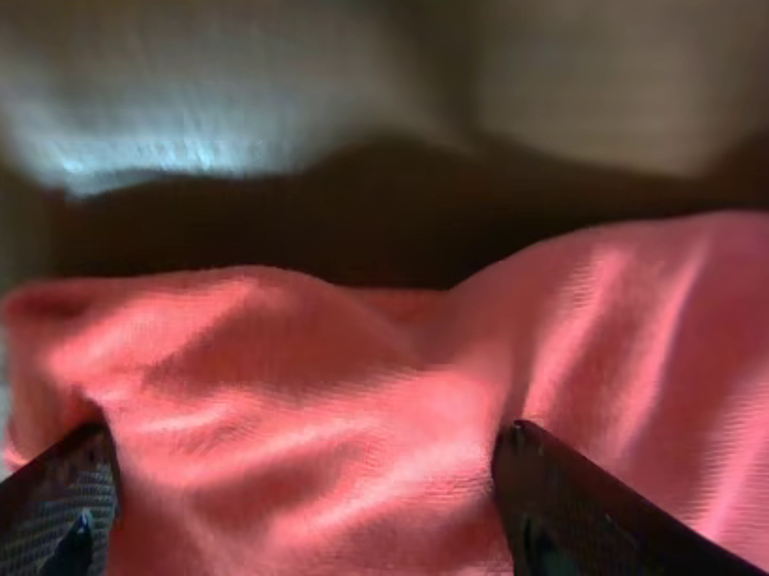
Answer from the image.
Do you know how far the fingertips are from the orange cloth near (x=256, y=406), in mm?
Approximately 12mm.
